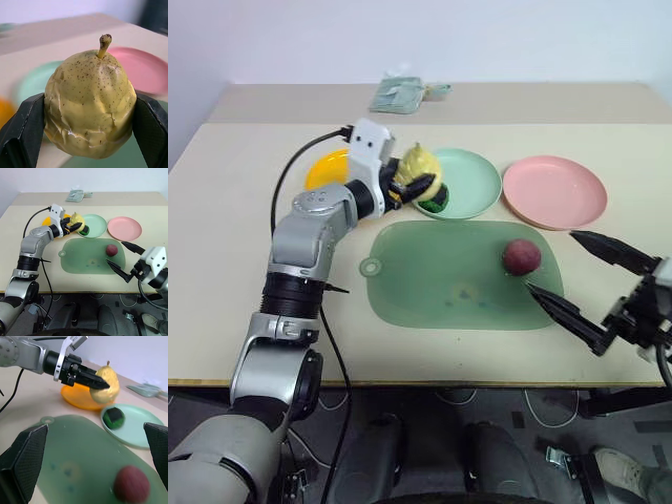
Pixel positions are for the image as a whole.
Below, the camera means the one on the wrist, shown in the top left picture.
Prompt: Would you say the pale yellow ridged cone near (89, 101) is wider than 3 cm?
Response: yep

